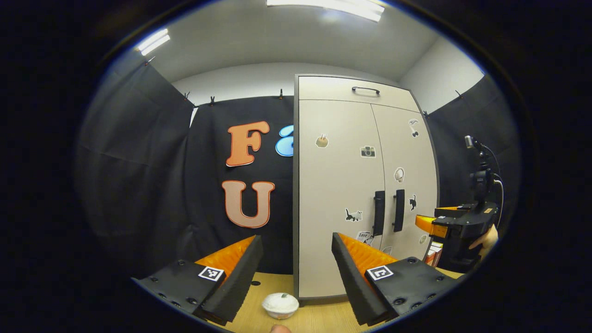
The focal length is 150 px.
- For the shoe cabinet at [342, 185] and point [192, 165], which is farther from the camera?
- Point [192, 165].
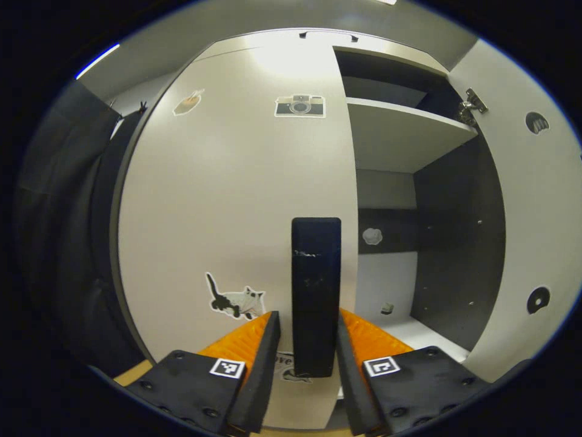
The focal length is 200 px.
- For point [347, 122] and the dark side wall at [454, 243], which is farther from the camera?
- The dark side wall at [454, 243].
